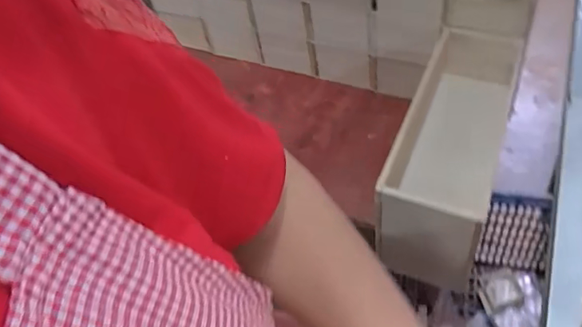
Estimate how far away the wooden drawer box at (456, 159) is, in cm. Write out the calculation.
Opposite edges: (470, 31), (415, 279)
True span ≈ 37.5 cm
Span in the image = √((470 − 415)² + (279 − 31)²) = 254 px
Focal length ≈ 490 px
Distance = focal length × true span / span in the image = 490 × 37.5 / 254 = 72.3 cm
